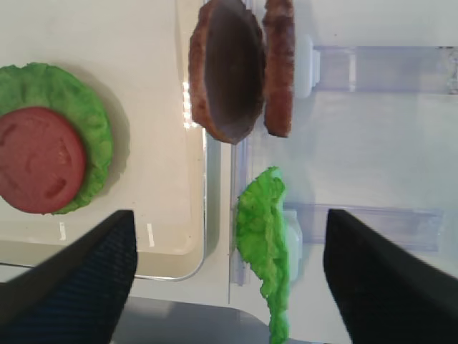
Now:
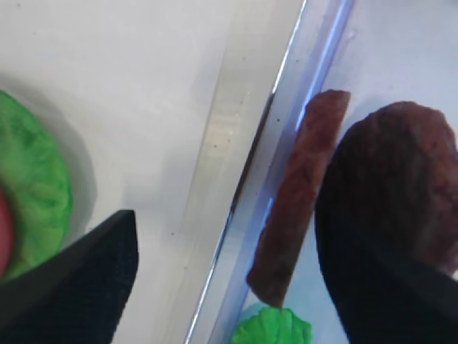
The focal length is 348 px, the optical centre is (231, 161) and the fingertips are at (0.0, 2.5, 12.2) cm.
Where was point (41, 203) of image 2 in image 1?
[93, 128]
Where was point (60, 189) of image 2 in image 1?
[100, 116]
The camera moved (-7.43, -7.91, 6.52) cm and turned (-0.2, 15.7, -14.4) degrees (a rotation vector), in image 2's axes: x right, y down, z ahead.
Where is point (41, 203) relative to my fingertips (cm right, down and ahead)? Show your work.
In image 1: (93, 128)
Lens distortion: small
With the camera's turn undone = (93, 128) rotated by (0.2, -15.7, 14.4) degrees = (-17, 69)
Parallax in y = 69 - 203 = -134 px
Pixels from centre = 69 - 161 = -92 px
Depth = (focal length * move down - pixels from centre * move ahead) / parallax = (348 * (-7.91) - (-92) * 6.52) / (-134) = (-2752.68 - (-599.84)) / (-134) = -2152.84 / (-134) = 16.1 cm
Right of the camera = (x - centre x) * depth / focal length = (41 - 231) * 16.1 / 348 = -8.8 cm
Down from the camera = (y - centre y) * depth / focal length = (203 - 161) * 16.1 / 348 = 1.9 cm
Offset = (right, down, depth) - fingertips = (-8.8, 1.9, 16.1) - (0.0, 2.5, 12.2) = (-8.8, -0.6, 3.9) cm
Between the fingers? no
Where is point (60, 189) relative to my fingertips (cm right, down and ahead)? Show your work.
In image 1: (100, 116)
Lens distortion: small
With the camera's turn undone = (100, 116) rotated by (0.2, -15.7, 14.4) degrees = (-5, 59)
Parallax in y = 59 - 189 = -130 px
Pixels from centre = 59 - 161 = -102 px
Depth = (focal length * move down - pixels from centre * move ahead) / parallax = (348 * (-7.91) - (-102) * 6.52) / (-130) = (-2752.68 - (-665.04)) / (-130) = -2087.64 / (-130) = 16.1 cm
Right of the camera = (x - centre x) * depth / focal length = (60 - 231) * 16.1 / 348 = -7.9 cm
Down from the camera = (y - centre y) * depth / focal length = (189 - 161) * 16.1 / 348 = 1.3 cm
Offset = (right, down, depth) - fingertips = (-7.9, 1.3, 16.1) - (0.0, 2.5, 12.2) = (-7.9, -1.2, 3.9) cm
Between the fingers? no
